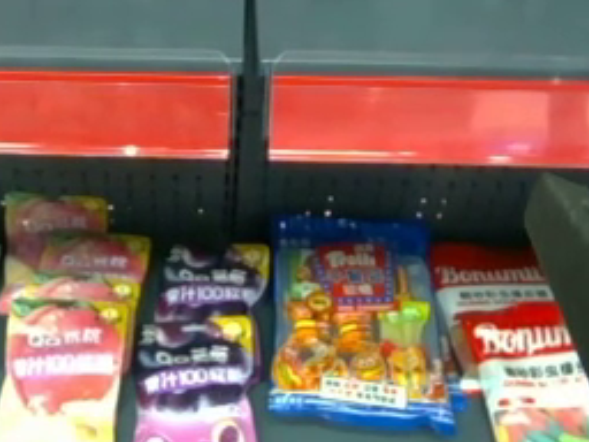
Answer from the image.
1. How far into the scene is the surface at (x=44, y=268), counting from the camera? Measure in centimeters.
74 centimeters
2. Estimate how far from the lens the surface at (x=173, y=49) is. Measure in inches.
14 inches
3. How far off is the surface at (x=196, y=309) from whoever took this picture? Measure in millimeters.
725 millimeters
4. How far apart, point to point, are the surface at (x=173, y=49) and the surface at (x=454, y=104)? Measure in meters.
0.13 meters
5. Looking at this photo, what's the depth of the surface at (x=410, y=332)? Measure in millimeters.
717 millimeters
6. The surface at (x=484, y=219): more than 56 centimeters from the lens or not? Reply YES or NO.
YES
